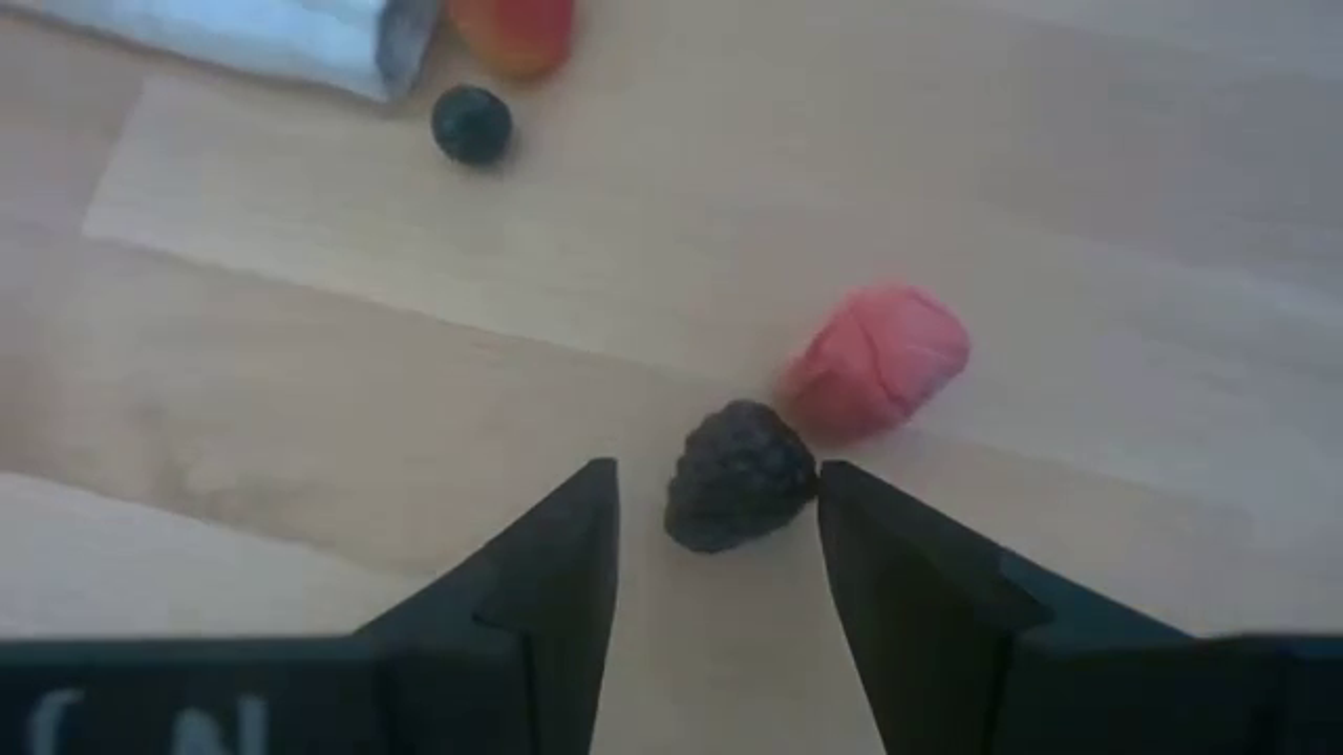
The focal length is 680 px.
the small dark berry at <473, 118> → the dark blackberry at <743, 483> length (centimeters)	9
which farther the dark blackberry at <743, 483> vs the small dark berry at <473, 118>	small dark berry
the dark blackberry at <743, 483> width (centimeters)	3
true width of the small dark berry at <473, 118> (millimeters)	15
